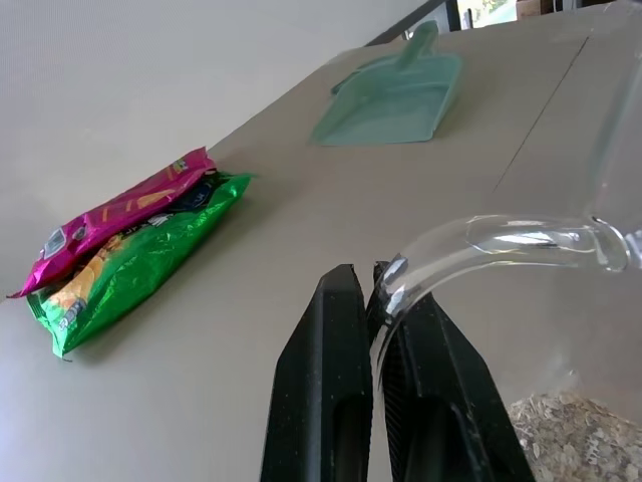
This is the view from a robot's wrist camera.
> How far into the scene is the spot at column 478, row 379, counting from the camera?
approximately 0.064 meters
> The spot at column 496, row 144 — depth?
approximately 0.307 meters
> Estimate the distance that separates the spot at column 619, row 458 and the spot at column 496, row 144.
approximately 0.234 meters
> How far into the scene is the spot at column 130, row 212, counting from the camera?
approximately 0.353 meters
> Depth of the spot at column 227, row 156 from the viewer?
approximately 0.492 meters
